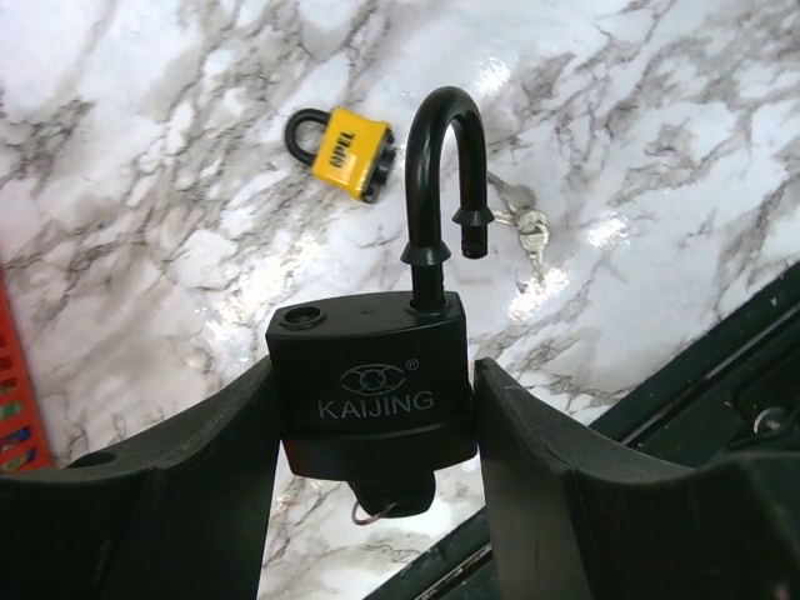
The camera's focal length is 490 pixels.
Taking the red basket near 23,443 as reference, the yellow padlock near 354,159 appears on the right side in the photo.
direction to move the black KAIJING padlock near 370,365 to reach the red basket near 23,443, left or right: left
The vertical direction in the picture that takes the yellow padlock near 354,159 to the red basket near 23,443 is down.
